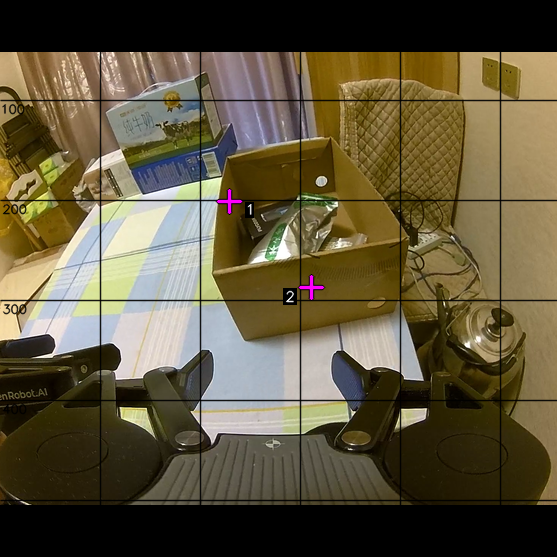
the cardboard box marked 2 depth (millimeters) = 314
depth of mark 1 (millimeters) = 470
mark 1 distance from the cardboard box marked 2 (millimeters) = 242
